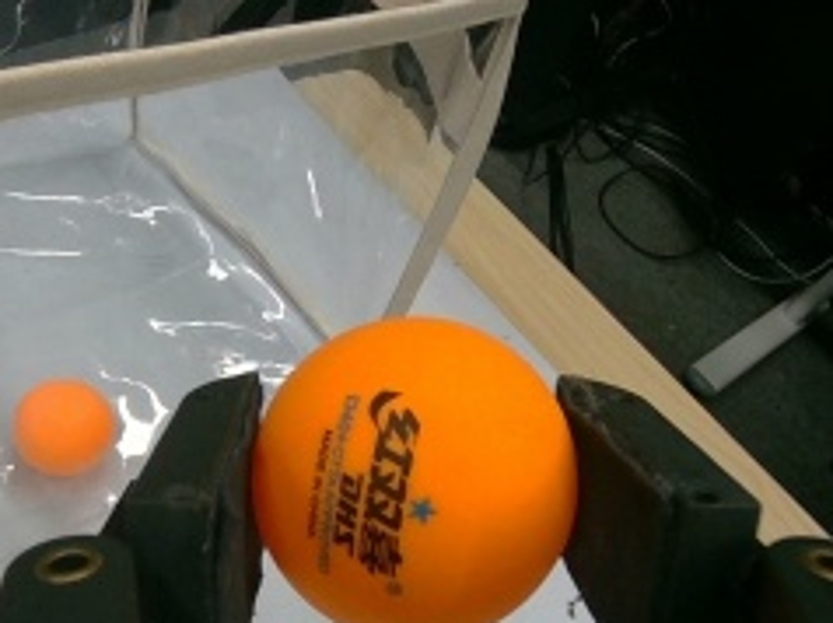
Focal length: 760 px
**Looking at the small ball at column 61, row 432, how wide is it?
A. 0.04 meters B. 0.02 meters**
A

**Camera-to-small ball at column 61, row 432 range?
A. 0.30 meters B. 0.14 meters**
A

